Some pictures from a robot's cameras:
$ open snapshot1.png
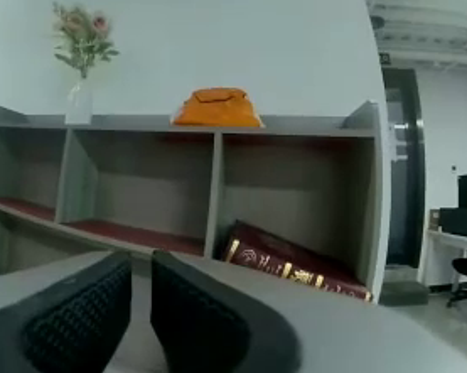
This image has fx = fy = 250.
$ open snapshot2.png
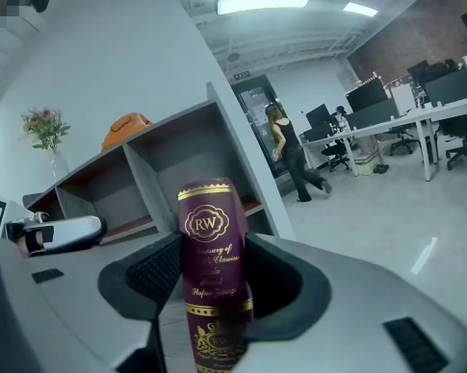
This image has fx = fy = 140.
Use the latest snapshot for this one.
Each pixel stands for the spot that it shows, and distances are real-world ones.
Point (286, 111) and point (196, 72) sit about 3.322 m from each other.
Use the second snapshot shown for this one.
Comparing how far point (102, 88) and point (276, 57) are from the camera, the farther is point (276, 57).
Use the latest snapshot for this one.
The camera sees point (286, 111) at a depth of 3.090 m.
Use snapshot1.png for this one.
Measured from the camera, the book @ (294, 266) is 0.393 m away.
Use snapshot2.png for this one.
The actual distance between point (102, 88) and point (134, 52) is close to 0.202 m.
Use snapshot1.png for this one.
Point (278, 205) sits 0.551 m from the camera.
